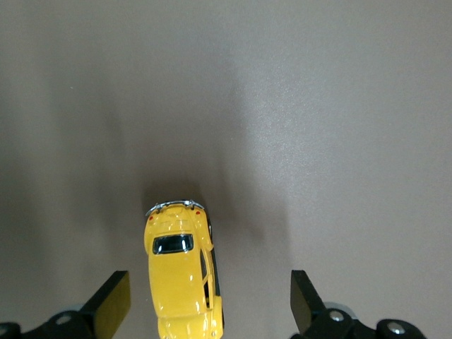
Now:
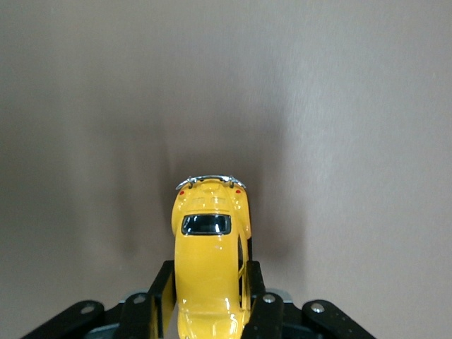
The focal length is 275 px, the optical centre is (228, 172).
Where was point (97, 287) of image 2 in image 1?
[130, 325]
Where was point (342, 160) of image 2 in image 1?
[324, 204]
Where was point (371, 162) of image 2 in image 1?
[347, 203]
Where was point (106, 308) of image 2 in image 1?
on the gripper
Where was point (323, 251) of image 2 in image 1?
[316, 275]
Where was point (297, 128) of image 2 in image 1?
[287, 182]
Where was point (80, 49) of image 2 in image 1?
[102, 130]
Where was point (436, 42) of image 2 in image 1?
[386, 110]
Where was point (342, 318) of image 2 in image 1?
on the gripper
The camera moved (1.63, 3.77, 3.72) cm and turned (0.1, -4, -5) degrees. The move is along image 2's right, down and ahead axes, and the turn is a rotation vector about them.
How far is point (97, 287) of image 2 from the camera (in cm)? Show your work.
In image 1: (130, 325)
Lens distortion: small
Corrected for the turn = (130, 325) rotated by (-0.1, 4, 5) degrees = (138, 314)
Disparity in x = 138 - 97 = 41 px
Pixels from centre = 138 - 228 = -90 px
Depth = (focal length · move right - pixels from centre · move ahead) / disparity = (275 · 1.63 - (-90) · 3.72) / 41 = (448.25 - (-334.8)) / 41 = 783.05 / 41 = 19.1 cm
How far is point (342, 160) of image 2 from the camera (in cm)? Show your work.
In image 1: (324, 204)
Lens distortion: small
Corrected for the turn = (324, 204) rotated by (-0.1, 4, 5) degrees = (343, 215)
Disparity in y = 215 - 160 = 55 px
Pixels from centre = 215 - 172 = 43 px
Depth = (focal length · move down - pixels from centre · move ahead) / disparity = (275 · 3.77 - 43 · 3.72) / 55 = (1036.75 - 159.96) / 55 = 876.79 / 55 = 15.9 cm
